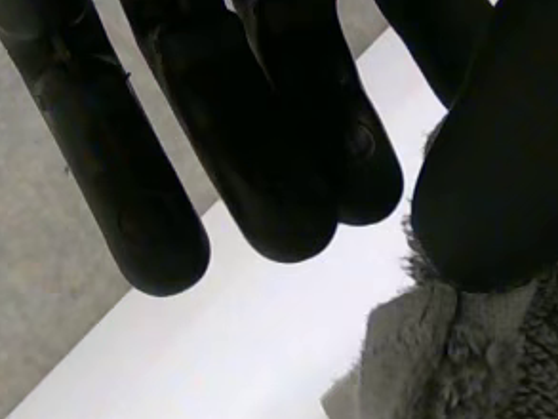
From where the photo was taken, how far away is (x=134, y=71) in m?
0.611

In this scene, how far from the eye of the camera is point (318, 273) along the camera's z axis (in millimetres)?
408

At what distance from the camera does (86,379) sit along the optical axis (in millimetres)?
533

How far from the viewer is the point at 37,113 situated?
0.590 meters

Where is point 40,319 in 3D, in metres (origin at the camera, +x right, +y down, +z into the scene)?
(-0.184, 0.087, 0.605)

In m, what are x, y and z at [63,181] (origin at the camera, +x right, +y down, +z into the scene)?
(-0.163, -0.020, 0.602)

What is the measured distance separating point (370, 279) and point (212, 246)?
216 millimetres

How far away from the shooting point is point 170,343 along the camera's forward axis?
0.477m

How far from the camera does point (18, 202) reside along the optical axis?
59.2cm

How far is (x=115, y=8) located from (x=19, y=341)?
26.6 cm

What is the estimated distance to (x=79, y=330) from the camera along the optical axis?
61.4cm

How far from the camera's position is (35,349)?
60.5cm

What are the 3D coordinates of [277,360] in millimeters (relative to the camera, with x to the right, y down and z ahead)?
(-1, 75, 368)

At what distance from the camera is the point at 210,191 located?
63.0 cm
